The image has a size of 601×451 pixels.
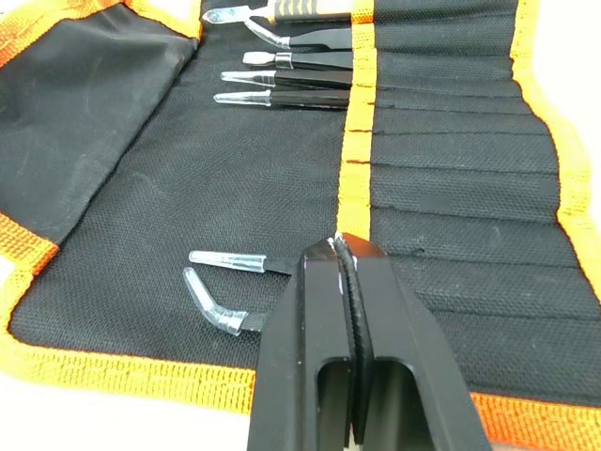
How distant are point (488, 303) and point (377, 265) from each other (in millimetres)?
38

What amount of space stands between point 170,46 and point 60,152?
0.07 meters

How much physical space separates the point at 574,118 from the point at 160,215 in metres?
0.15

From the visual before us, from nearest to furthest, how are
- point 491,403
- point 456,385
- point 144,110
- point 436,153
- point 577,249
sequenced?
point 456,385 < point 491,403 < point 577,249 < point 436,153 < point 144,110

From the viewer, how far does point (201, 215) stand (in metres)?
0.12

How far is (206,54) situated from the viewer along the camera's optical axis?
0.615 feet

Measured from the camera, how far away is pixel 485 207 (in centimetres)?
11.3

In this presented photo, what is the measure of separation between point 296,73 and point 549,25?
0.391ft

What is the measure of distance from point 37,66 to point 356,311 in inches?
6.66

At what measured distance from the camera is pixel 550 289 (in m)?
0.10

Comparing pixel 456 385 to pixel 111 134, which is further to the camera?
pixel 111 134

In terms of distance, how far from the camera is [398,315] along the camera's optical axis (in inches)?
2.56

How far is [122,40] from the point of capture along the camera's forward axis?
16.5cm

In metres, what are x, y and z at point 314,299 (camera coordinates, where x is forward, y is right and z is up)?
(0.067, 0.002, -0.014)

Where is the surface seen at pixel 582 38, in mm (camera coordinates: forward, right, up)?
(161, 124, 82)

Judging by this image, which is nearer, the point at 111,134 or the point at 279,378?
the point at 279,378

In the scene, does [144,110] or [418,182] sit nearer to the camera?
[418,182]

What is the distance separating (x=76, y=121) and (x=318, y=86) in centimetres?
10.2

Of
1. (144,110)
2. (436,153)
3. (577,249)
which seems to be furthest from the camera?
(144,110)

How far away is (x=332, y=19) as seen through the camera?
17.5cm

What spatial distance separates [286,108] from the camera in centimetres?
15.6

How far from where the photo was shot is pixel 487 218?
4.45 inches

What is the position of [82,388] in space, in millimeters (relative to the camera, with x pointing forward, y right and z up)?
(91, -55, -41)
